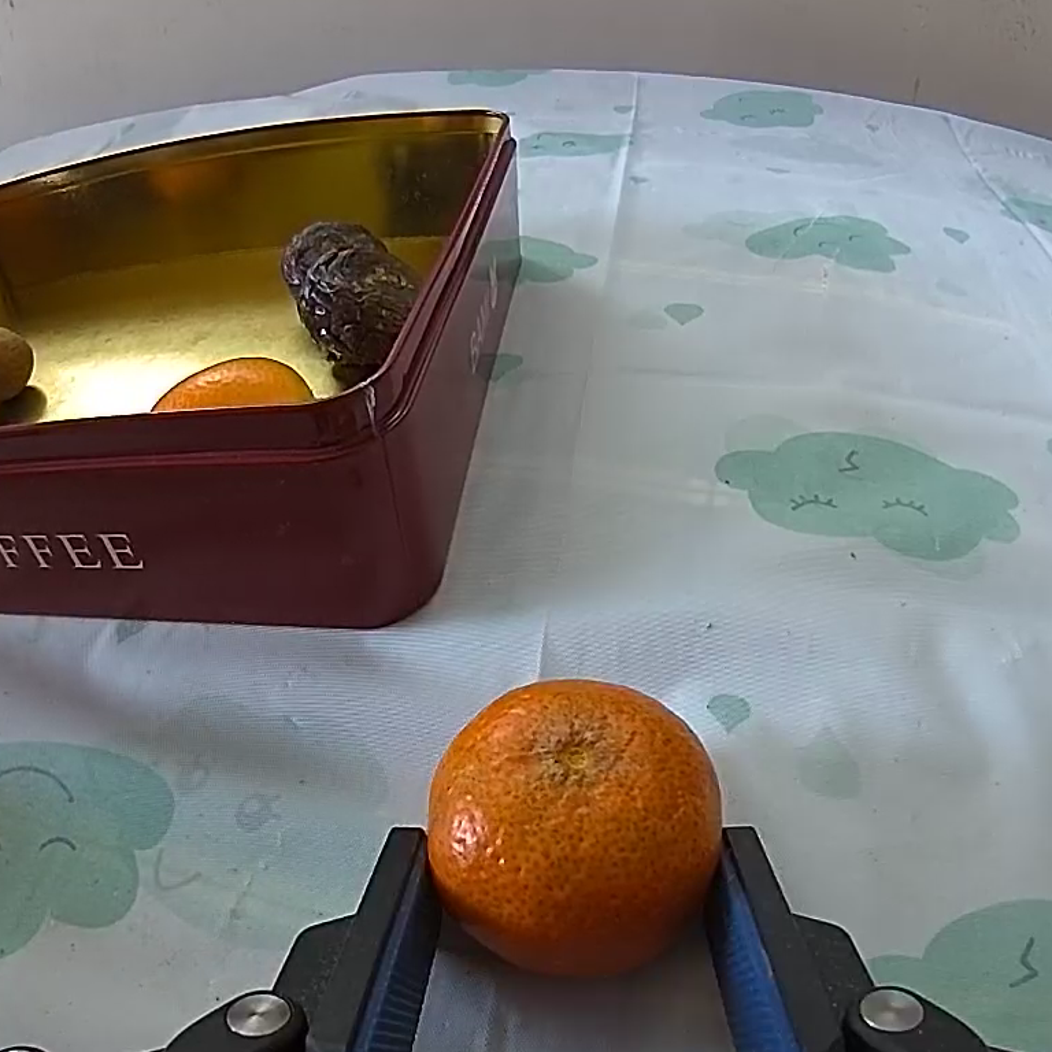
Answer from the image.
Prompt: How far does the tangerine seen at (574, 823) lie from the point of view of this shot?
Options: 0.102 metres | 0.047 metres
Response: 0.102 metres

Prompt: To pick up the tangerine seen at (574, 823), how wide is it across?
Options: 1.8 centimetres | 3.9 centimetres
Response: 3.9 centimetres

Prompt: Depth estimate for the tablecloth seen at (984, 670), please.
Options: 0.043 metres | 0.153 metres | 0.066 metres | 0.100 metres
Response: 0.153 metres

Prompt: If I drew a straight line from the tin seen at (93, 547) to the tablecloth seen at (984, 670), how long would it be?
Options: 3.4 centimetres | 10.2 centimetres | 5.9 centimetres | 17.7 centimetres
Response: 17.7 centimetres

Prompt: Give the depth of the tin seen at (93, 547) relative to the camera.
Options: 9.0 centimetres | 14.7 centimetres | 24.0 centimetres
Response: 14.7 centimetres

